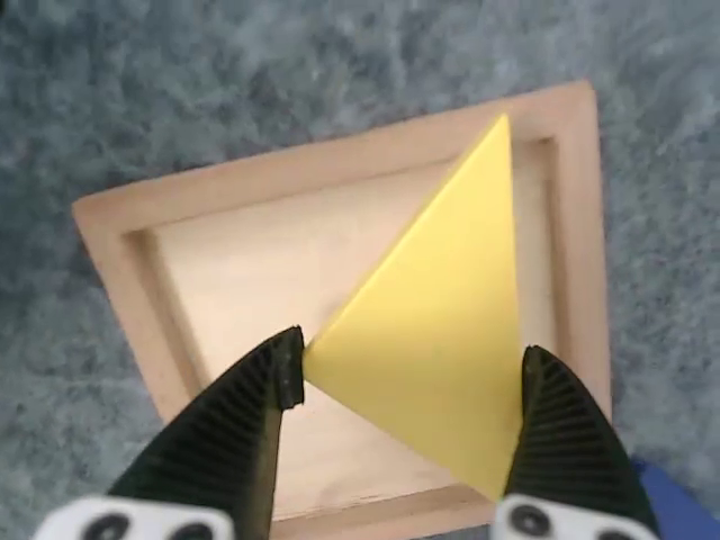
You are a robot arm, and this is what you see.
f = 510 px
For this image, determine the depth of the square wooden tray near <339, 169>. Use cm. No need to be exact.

12 cm

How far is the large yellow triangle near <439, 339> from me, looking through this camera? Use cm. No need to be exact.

11 cm

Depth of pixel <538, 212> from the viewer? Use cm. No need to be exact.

13 cm

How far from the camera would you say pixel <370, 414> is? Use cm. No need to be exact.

11 cm

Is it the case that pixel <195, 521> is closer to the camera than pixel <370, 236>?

yes

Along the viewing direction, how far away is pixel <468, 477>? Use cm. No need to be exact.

12 cm

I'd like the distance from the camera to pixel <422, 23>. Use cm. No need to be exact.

11 cm

